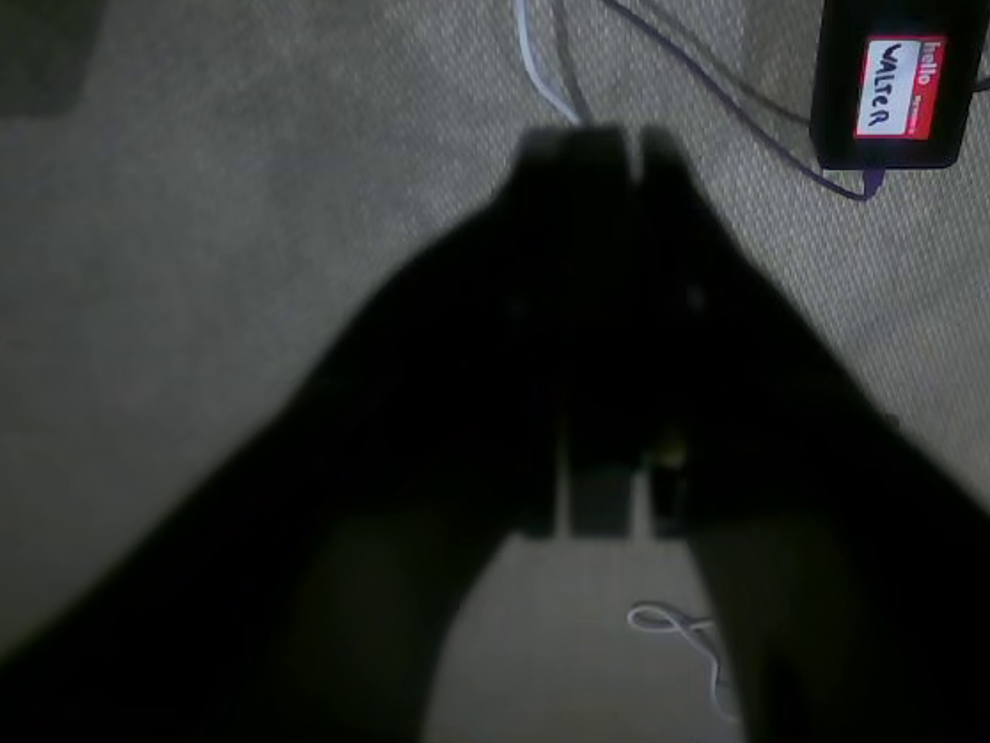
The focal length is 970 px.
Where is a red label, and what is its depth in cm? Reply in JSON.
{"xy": [902, 71], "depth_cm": 63.9}
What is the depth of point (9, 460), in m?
1.005
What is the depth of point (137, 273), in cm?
85.9
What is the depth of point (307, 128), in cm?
77.2
